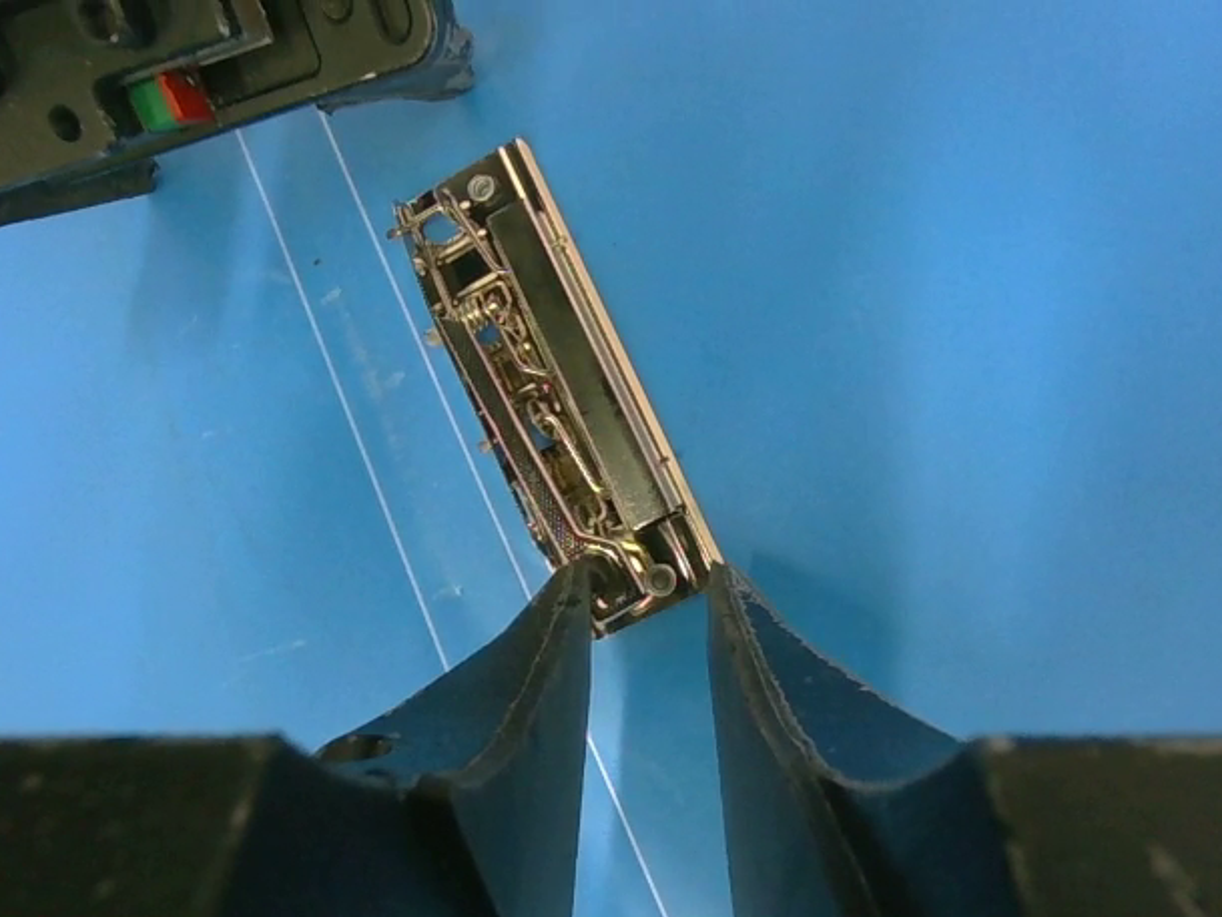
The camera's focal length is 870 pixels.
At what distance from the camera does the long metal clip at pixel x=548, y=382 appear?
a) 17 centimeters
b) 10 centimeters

a)

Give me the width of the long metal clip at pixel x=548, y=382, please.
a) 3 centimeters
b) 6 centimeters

a)

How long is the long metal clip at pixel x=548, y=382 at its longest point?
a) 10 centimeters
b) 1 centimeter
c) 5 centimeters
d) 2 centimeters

a)

